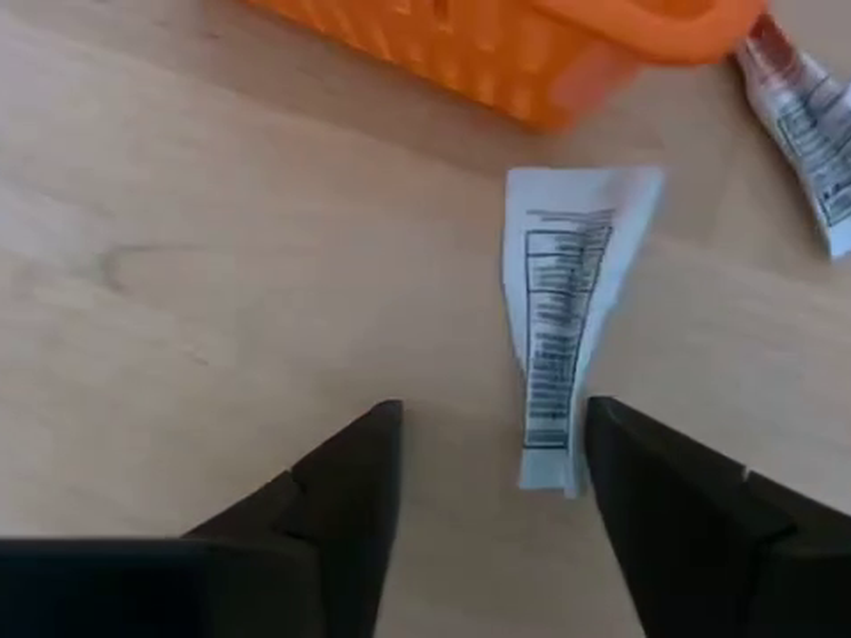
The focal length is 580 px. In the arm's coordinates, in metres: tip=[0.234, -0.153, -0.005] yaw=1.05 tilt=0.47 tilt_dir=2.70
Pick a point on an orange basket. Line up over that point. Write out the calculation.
Orange basket: pixel (534, 55)
Going straight down, the gripper lands at: (490, 419)
Gap right in the image ~ 0.005 m
Gap up in the image ~ 0.054 m
Image right, in the arm's axes = (cos(yaw), sin(yaw)) = (cos(1.05), sin(1.05)) = (0.498, 0.867)
Image up, in the arm's axes = (-sin(yaw), cos(yaw)) = (-0.867, 0.498)
Move = gap right * image right + gap up * image up = 0.005 * (0.498, 0.867) + 0.054 * (-0.867, 0.498) = (-0.044, 0.031) m
Target = tip + move = (0.234, -0.153) + (-0.044, 0.031) = (0.190, -0.122) m
Length of the move = sqrt((-0.044)**2 + 0.031**2) = 0.054 m
Lined up already (within 0.02 m)? 0.054 >= 0.02, so no
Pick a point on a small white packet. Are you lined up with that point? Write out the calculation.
Small white packet: pixel (578, 211)
Going straight down, the gripper lands at: (490, 419)
Gap right in the image ~ 0.018 m
Gap up in the image ~ 0.040 m
Image right, in the arm's axes = (cos(yaw), sin(yaw)) = (cos(1.05), sin(1.05)) = (0.498, 0.867)
Image up, in the arm's axes = (-sin(yaw), cos(yaw)) = (-0.867, 0.498)
Move = gap right * image right + gap up * image up = 0.018 * (0.498, 0.867) + 0.040 * (-0.867, 0.498) = (-0.026, 0.036) m
Target = tip + move = (0.234, -0.153) + (-0.026, 0.036) = (0.208, -0.117) m
Length of the move = sqrt((-0.026)**2 + 0.036**2) = 0.044 m
Lined up (within 0.02 m)? 0.044 >= 0.02, so no
